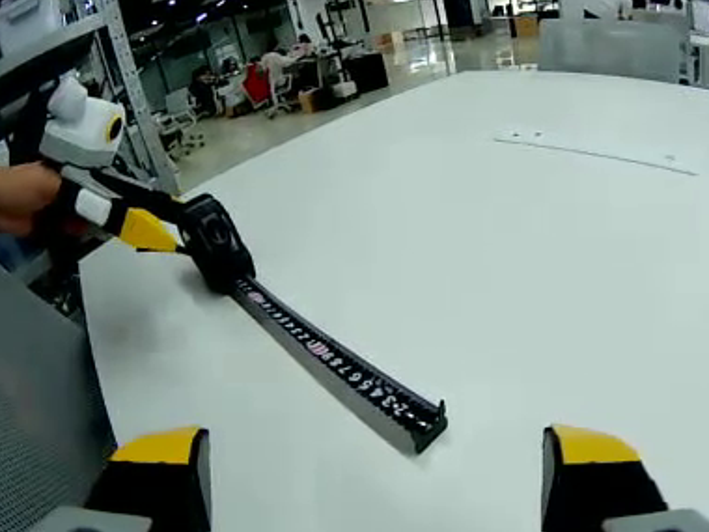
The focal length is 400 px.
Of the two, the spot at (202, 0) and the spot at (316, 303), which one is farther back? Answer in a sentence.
The farther one is the spot at (202, 0).
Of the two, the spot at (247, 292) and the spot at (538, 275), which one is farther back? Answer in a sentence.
The farther one is the spot at (247, 292).
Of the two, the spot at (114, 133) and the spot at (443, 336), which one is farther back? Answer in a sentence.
The farther one is the spot at (114, 133).
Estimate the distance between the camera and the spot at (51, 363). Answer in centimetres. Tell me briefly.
About 27.4 centimetres.
